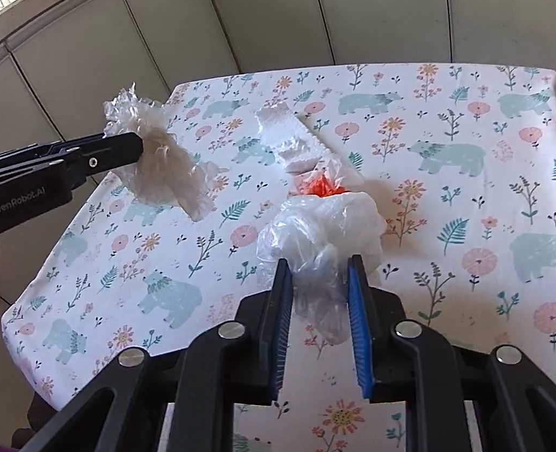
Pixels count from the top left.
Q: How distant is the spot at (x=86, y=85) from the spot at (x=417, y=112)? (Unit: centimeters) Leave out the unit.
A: 72.2
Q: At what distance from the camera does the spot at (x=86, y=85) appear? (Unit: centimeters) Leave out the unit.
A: 64.0
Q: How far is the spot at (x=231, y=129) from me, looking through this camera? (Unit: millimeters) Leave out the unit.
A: 362
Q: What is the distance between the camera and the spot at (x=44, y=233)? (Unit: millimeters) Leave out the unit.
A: 610
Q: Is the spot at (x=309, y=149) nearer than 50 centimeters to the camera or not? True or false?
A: true
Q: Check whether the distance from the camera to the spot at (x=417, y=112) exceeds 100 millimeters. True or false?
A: true
